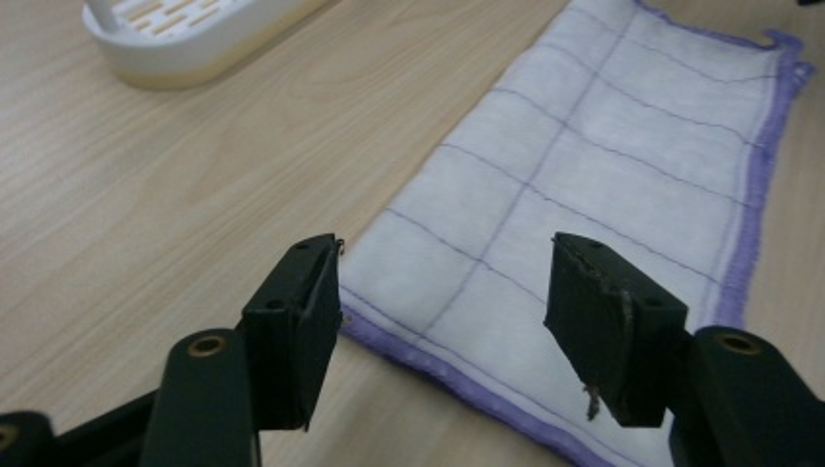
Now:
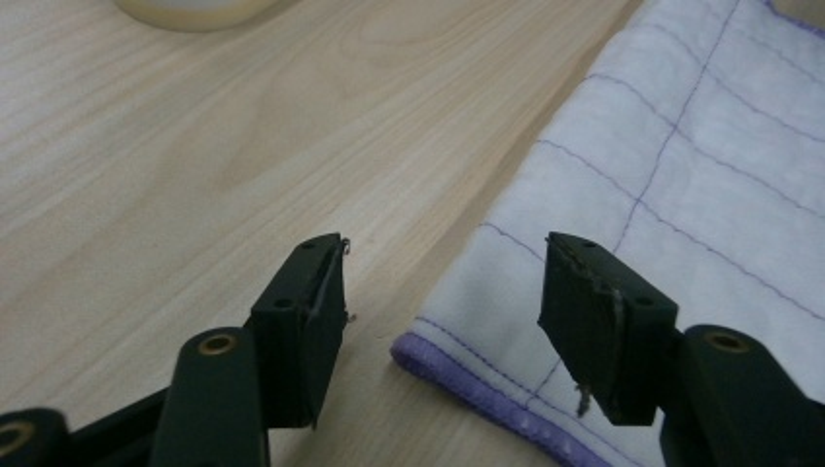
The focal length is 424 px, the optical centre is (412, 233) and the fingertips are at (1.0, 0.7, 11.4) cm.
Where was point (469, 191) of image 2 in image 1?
[388, 191]
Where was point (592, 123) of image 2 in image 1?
[486, 127]
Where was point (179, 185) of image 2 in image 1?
[157, 203]
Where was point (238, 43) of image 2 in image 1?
[207, 96]
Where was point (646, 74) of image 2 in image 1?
[536, 84]
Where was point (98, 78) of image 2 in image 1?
[100, 131]
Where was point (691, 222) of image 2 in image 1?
[574, 198]
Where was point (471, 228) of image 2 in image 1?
[377, 215]
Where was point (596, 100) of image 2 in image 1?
[491, 108]
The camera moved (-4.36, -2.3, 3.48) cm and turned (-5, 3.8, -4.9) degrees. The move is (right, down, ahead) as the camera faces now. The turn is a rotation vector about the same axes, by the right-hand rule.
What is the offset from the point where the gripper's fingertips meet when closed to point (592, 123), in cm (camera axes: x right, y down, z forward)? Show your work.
Same point in image 1: (486, 127)
Lens distortion: small
Without the rotation = (486, 127) rotated by (5, -3.8, 4.9) degrees = (469, 94)
Shift in x = 469 - 592 = -123 px
Pixels from centre = 469 - 412 = 57 px
Depth = (focal length × move right - pixels from centre × move ahead) / shift = (424 × (-4.36) - 57 × 3.48) / (-123) = (-1848.64 - 198.36) / (-123) = -2047 / (-123) = 16.6 cm
Right of the camera = (x - centre x) × depth / focal length = (592 - 412) × 16.6 / 424 = 7.0 cm
Down from the camera = (y - centre y) × depth / focal length = (123 - 233) × 16.6 / 424 = -4.3 cm
Offset = (right, down, depth) - fingertips = (7.0, -4.3, 16.6) - (1.0, 0.7, 11.4) = (6.0, -5.0, 5.2) cm
Would closing now pinch that exact spot? no
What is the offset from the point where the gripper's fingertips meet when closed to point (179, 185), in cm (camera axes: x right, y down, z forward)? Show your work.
Same point in image 1: (157, 203)
Lens distortion: small
Without the rotation = (157, 203) rotated by (5, -3.8, 4.9) degrees = (119, 139)
Shift in x = 119 - 179 = -60 px
Pixels from centre = 119 - 412 = -293 px
Depth = (focal length × move right - pixels from centre × move ahead) / shift = (424 × (-4.36) - (-293) × 3.48) / (-60) = (-1848.64 - (-1019.64)) / (-60) = -829 / (-60) = 13.8 cm
Right of the camera = (x - centre x) × depth / focal length = (179 - 412) × 13.8 / 424 = -7.6 cm
Down from the camera = (y - centre y) × depth / focal length = (185 - 233) × 13.8 / 424 = -1.6 cm
Offset = (right, down, depth) - fingertips = (-7.6, -1.6, 13.8) - (1.0, 0.7, 11.4) = (-8.6, -2.3, 2.4) cm
Would closing now pinch that exact spot? no
